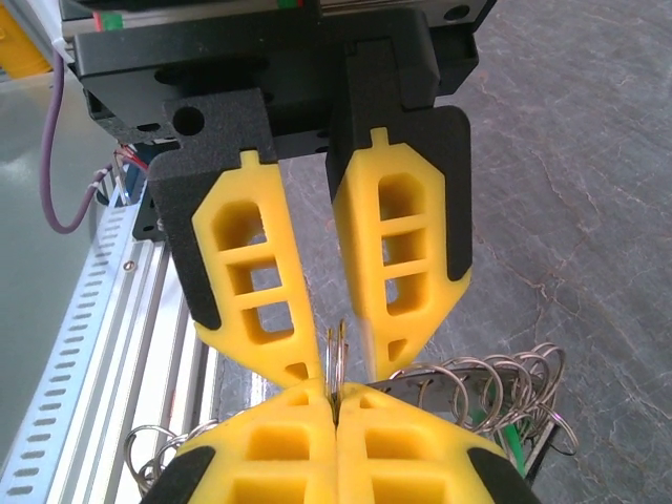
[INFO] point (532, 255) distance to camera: 32 centimeters.
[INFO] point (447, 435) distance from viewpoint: 7 centimeters.
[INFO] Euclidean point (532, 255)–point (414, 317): 25 centimeters.
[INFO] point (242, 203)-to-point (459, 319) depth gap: 21 centimeters.
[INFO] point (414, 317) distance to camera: 10 centimeters.
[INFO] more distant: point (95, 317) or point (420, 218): Point (95, 317).
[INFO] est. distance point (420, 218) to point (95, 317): 35 centimeters.
